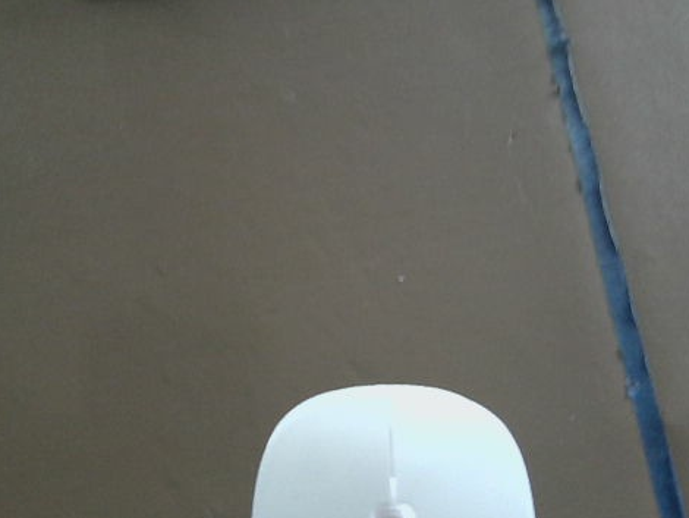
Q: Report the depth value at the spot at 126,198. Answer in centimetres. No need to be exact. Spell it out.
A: Twenty-seven centimetres.
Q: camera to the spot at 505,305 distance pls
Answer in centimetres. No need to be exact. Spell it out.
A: Twenty-seven centimetres.
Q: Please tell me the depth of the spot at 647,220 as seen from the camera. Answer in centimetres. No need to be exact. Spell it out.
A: Twenty-eight centimetres.
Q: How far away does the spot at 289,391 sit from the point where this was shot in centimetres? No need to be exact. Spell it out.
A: Twenty-six centimetres.
